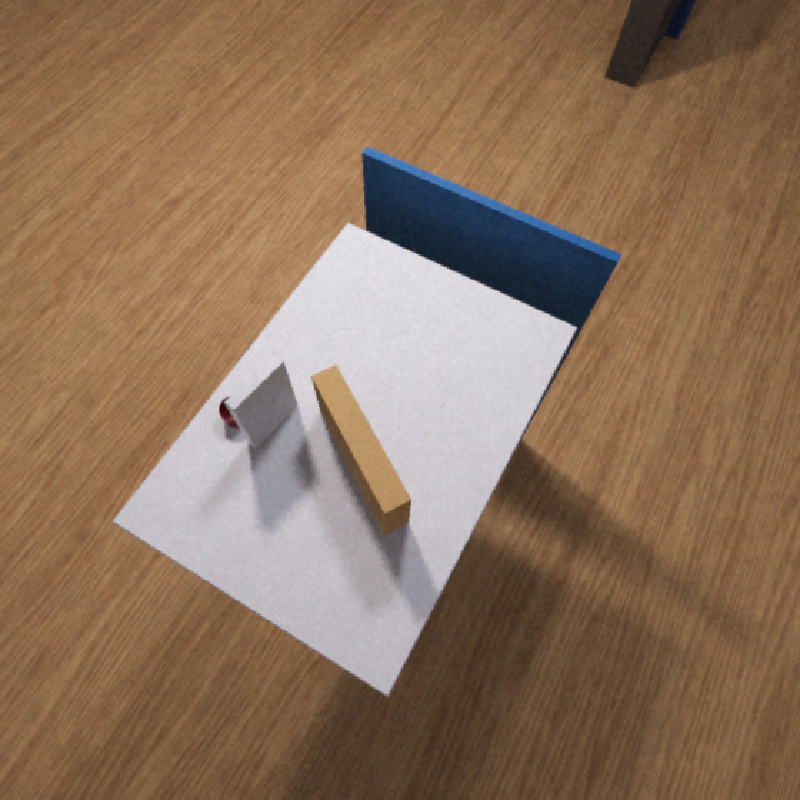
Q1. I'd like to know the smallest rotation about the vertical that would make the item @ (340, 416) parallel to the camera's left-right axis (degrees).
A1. 62 degrees

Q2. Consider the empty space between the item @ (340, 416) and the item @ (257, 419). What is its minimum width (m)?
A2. 0.039 m

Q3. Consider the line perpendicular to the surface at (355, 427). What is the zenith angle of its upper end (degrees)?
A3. 0 degrees

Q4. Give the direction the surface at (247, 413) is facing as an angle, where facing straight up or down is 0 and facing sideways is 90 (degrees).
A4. 90 degrees

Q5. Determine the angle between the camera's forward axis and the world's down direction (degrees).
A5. 26 degrees

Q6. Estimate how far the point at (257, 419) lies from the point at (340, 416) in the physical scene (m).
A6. 0.146 m

